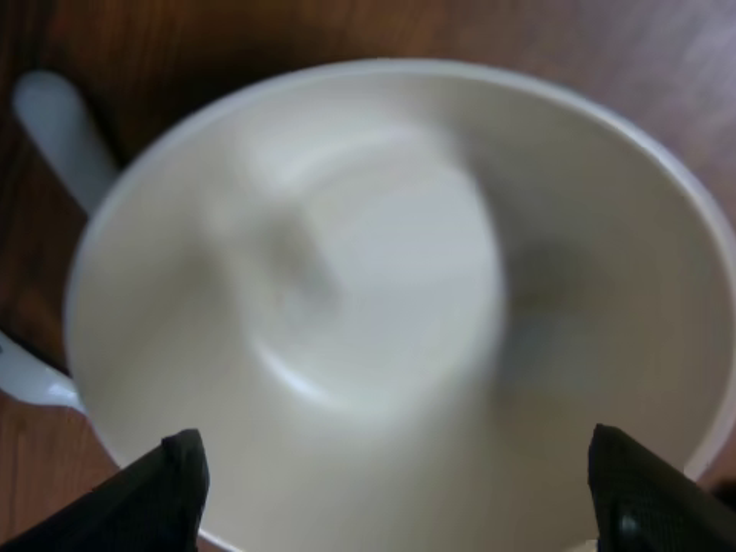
Prompt: The fork at (19, 374) and the handle at (49, 108), which one is more close to the robot fingers?
Response: The handle.

